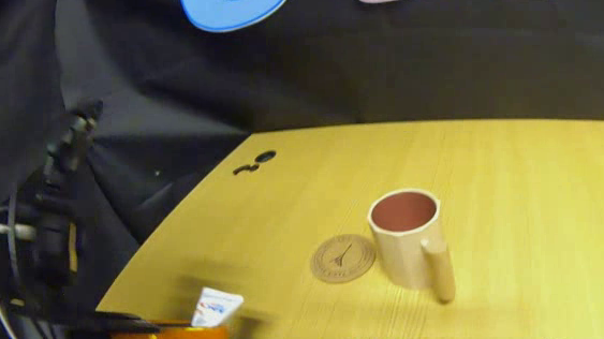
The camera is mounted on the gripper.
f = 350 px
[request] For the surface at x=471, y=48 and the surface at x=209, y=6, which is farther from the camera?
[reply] surface at x=209, y=6
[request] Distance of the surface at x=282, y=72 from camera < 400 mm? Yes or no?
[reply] No
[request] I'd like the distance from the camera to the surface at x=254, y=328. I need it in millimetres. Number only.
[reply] 379
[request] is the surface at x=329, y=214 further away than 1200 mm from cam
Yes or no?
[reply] No
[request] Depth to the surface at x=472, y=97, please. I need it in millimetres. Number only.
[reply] 612
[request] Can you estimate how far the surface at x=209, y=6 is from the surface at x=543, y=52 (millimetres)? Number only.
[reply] 696
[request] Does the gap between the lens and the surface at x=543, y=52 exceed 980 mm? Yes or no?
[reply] No
